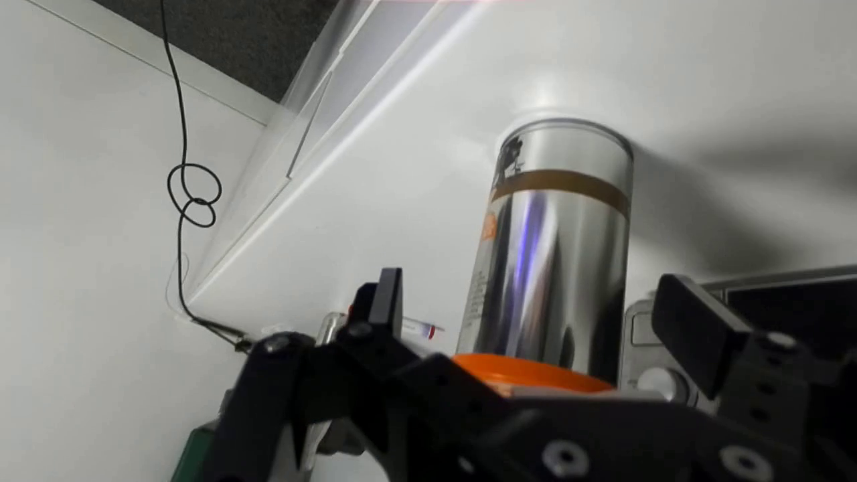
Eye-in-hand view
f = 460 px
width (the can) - 6.9 centimetres.
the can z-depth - 19.8 centimetres.
